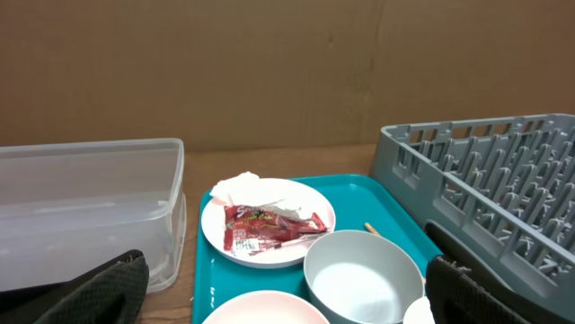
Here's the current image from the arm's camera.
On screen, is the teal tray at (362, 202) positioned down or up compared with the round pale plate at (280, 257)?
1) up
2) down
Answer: 1
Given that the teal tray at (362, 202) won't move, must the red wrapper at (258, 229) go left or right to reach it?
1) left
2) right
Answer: 2
